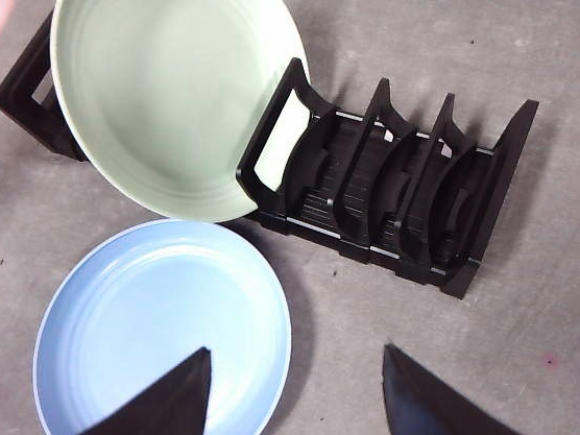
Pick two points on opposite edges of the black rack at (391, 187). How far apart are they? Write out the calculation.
Physical size ≈ 16.8 cm
Edges: (263, 114), (502, 202)
Size in pixels = √((502 − 263)² + (202 − 114)²) = 255 px
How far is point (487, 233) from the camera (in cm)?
27.9
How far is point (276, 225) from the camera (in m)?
0.381
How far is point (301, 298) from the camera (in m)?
0.368
